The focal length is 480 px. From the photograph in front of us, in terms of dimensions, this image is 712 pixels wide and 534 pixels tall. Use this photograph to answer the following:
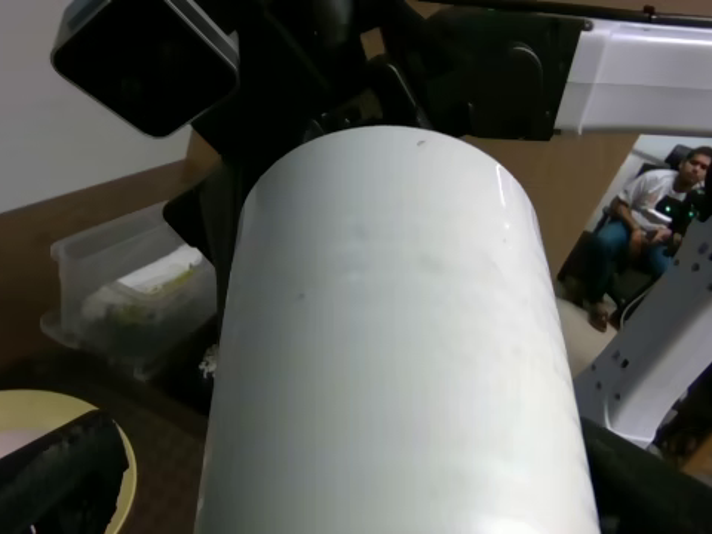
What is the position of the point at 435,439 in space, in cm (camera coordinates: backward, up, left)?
(-6.3, -2.3, -1.0)

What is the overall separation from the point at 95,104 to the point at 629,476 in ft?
2.810

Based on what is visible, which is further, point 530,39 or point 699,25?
point 699,25

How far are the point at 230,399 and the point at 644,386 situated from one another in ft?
1.302

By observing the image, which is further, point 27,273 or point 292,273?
point 27,273

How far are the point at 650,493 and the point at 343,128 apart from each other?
132mm

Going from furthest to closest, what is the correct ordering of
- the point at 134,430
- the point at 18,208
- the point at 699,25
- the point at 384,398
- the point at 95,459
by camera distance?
the point at 18,208
the point at 134,430
the point at 699,25
the point at 95,459
the point at 384,398

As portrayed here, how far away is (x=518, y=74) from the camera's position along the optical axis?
222 mm

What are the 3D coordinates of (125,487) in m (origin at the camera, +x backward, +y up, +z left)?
(-0.380, -0.178, 0.187)

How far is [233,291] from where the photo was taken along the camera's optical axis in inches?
3.67

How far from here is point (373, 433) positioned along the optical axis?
0.208ft

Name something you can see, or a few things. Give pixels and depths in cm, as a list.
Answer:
- shared white cup [378, 341]: 7.2 cm

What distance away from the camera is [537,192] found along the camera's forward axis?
2.962 feet

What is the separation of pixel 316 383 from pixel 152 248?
618 millimetres

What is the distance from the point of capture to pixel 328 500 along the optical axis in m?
0.060

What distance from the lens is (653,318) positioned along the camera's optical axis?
1.254 ft

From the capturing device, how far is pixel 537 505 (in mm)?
63

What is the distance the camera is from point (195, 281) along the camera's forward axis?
653 mm
